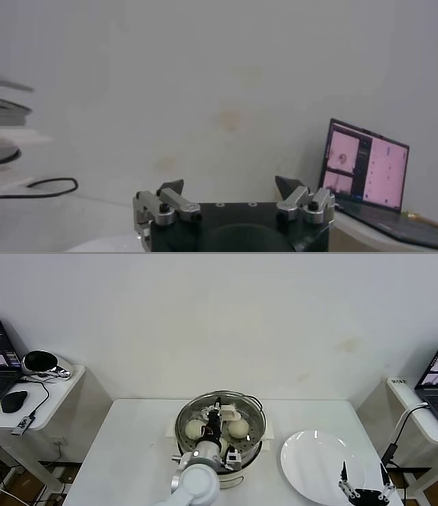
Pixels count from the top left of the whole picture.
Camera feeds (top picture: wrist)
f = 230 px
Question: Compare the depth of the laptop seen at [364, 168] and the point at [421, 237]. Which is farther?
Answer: The laptop seen at [364, 168].

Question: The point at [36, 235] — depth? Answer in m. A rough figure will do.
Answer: ~0.41 m.

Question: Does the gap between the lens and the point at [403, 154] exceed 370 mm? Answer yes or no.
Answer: Yes.

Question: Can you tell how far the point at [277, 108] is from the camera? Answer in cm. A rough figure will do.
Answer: ~75 cm.

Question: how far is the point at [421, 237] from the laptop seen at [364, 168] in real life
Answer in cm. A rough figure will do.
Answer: ~27 cm.

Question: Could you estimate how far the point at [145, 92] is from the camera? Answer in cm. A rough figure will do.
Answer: ~65 cm.

